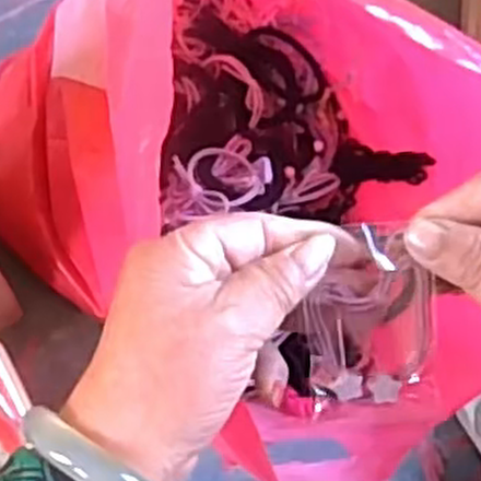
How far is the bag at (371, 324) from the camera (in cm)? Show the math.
Endpoints: (363, 224), (363, 400)
Real size ≈ 6.8 cm
Size in the image = 400 − 224 = 176 px
Focal length ≈ 860 px
Distance from the camera = focal length × real size ÷ size in the image = 860 × 6.8 ÷ 176 = 33.2 cm
